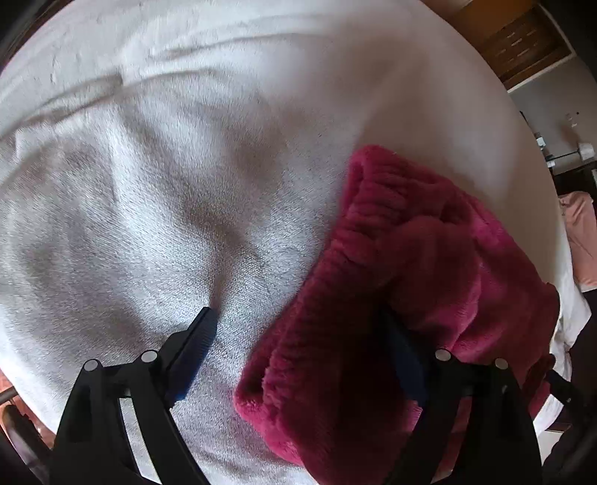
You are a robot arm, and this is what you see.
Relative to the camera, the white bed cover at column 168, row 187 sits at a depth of 0.119 m.
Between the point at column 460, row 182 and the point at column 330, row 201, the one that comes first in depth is the point at column 330, row 201.
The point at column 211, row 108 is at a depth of 0.127 m.
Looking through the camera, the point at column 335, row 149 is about 0.141 m away.
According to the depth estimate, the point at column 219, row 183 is 0.126 m from the camera.
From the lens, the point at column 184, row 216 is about 0.121 m away.
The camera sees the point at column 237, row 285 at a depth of 0.126 m.
